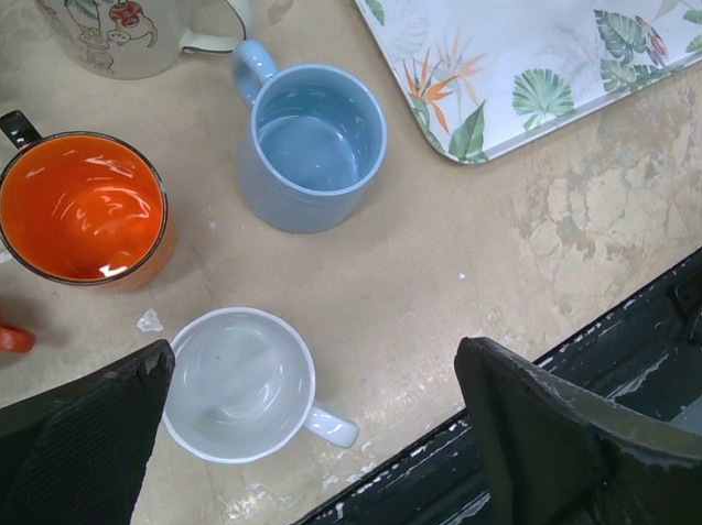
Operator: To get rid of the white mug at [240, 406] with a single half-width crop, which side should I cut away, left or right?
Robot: left
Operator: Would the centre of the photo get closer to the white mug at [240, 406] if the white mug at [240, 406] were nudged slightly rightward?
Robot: yes
